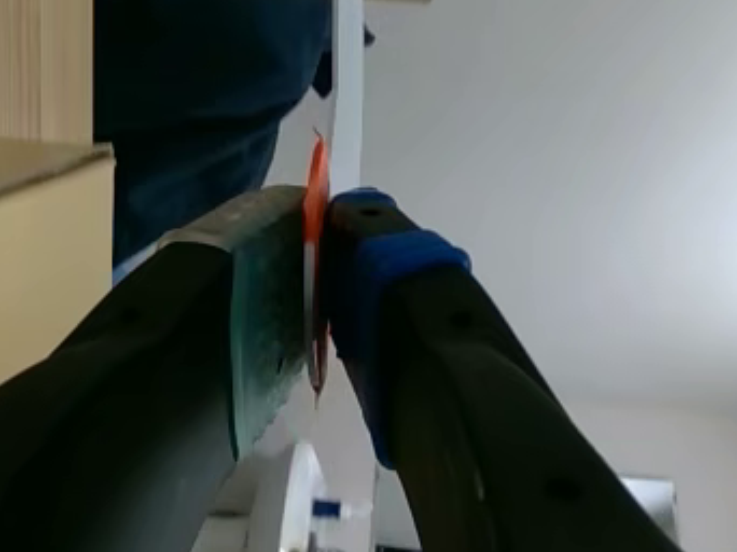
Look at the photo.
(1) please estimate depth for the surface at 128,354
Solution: Somewhere near 82 mm.
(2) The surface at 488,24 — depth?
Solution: 1219 mm, roughly.
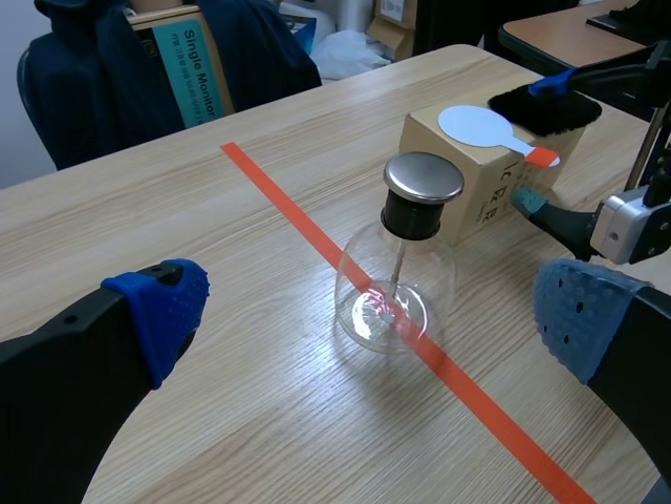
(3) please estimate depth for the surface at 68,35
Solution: Somewhere near 530 mm.
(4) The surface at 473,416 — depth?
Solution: 308 mm, roughly.
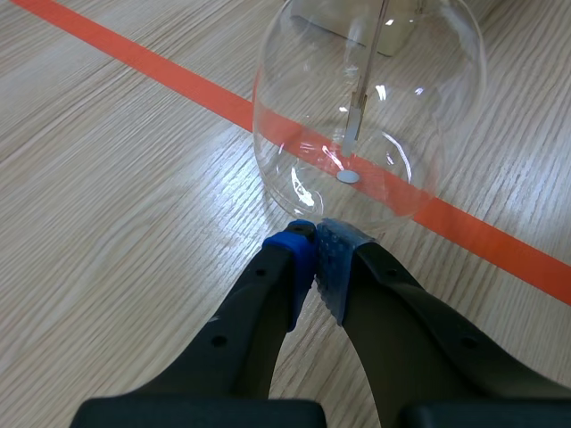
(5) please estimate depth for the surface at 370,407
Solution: Somewhere near 142 mm.
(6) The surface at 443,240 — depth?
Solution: 175 mm, roughly.
